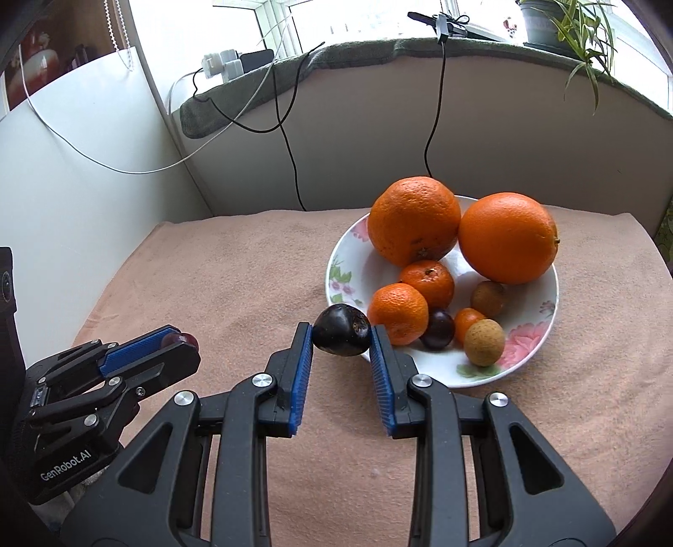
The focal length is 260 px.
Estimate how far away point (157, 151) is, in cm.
40.1
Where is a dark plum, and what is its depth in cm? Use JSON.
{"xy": [438, 335], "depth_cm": 15.0}
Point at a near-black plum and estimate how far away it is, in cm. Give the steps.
Position in the image: (342, 330)
Opposite edges: (312, 329), (370, 329)
Apparent size = 370 − 312 = 58 px
Real size ≈ 2.6 cm
Depth = focal length × real size / apparent size = 260 × 2.6 / 58 = 11.7 cm
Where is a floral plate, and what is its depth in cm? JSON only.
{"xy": [531, 337], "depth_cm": 12.3}
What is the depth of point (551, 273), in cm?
14.4
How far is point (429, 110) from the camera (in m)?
0.31
